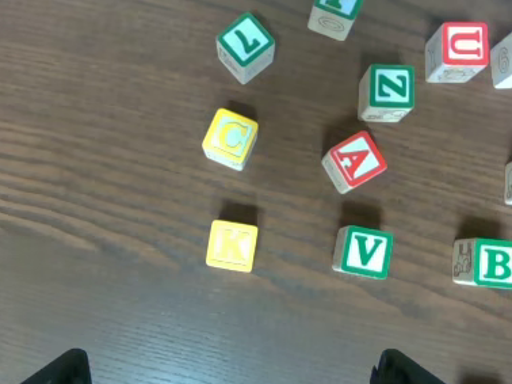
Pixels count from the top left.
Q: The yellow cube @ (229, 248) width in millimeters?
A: around 30 mm
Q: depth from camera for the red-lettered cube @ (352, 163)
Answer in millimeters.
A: around 288 mm
